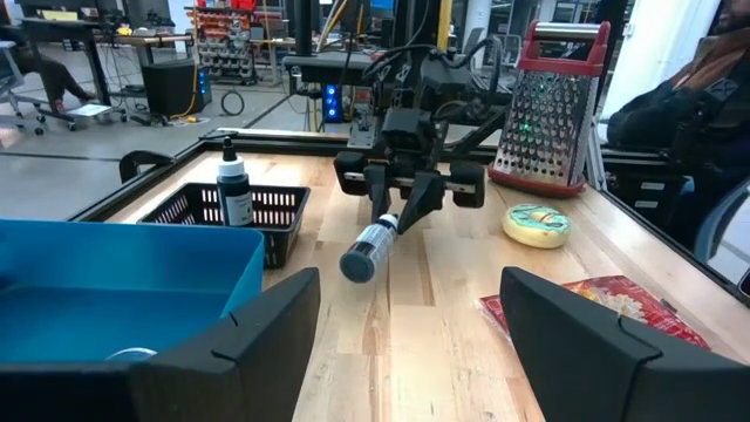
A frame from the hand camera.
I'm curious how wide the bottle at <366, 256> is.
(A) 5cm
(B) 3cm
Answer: (B)
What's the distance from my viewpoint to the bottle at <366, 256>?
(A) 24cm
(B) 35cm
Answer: (B)
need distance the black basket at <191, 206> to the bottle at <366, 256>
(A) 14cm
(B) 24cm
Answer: (B)
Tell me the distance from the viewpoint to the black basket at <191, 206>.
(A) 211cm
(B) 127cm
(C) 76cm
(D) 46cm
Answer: (D)
